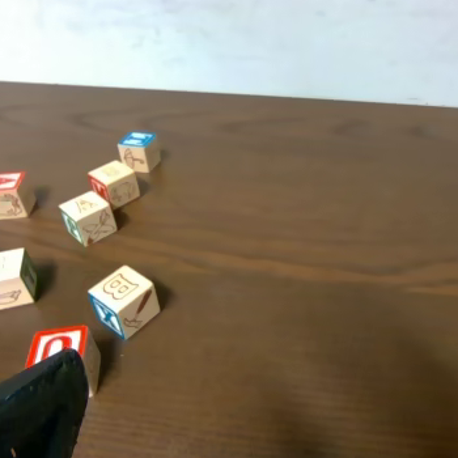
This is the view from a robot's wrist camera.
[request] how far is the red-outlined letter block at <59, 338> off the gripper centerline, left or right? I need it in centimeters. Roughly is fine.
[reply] left 13 cm
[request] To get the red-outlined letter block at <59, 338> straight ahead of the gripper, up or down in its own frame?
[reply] down
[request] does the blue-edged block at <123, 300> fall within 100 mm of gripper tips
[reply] no
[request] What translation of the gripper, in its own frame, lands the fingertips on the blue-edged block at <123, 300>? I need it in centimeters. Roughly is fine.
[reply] left 10 cm / down 8 cm / forward 15 cm
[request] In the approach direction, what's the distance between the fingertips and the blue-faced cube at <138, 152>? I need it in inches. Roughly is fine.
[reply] 13 in
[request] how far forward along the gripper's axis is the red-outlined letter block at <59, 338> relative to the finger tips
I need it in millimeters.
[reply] 122 mm
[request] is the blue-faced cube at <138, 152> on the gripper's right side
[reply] no
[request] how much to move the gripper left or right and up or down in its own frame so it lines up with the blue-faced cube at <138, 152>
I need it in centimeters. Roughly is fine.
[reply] left 15 cm / down 3 cm
